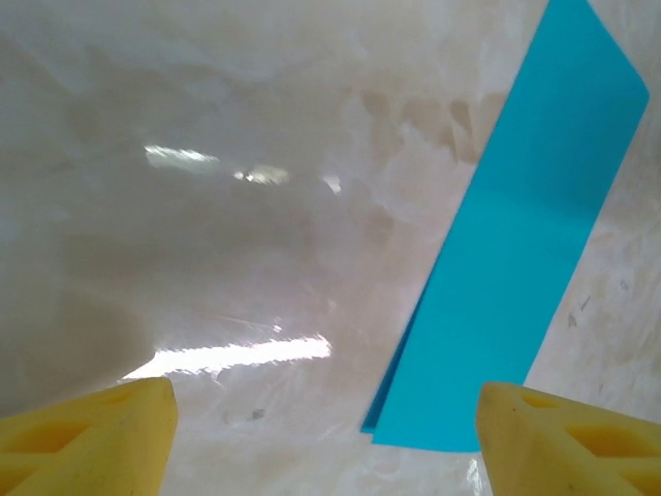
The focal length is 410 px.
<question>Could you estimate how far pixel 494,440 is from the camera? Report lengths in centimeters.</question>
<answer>approx. 8.6 centimeters</answer>
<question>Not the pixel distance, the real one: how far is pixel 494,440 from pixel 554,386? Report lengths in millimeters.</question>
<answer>approx. 169 millimeters</answer>
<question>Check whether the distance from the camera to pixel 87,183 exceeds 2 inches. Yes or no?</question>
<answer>yes</answer>
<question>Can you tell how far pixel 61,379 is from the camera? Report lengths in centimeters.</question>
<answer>approx. 9.6 centimeters</answer>
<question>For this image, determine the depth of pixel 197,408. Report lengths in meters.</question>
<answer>approx. 0.116 meters</answer>
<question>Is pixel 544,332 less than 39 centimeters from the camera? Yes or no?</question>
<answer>yes</answer>
